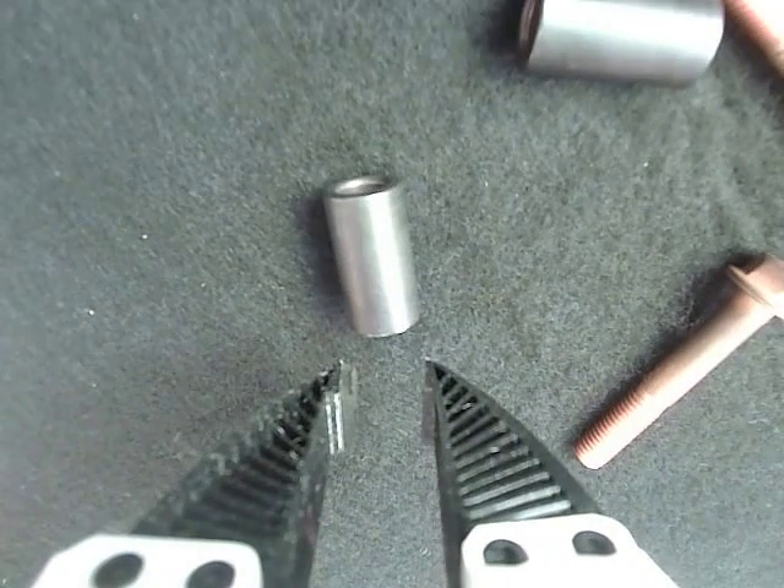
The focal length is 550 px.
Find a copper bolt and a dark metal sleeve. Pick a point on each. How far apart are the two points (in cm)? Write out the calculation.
Copper bolt: at (757, 300), depth ≈ 14.3 cm
Dark metal sleeve: at (663, 42), depth ≈ 10.7 cm
Offset across the image ≈ 6.6 cm
Depth offset = 14.3 - 10.7 = 3.6 cm
Total distance = √(offset across the image² + depth offset²) = √(6.6² + 3.6²) = 7.5 cm
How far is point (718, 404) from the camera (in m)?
0.165
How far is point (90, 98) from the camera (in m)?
0.125
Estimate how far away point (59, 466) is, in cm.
17.6
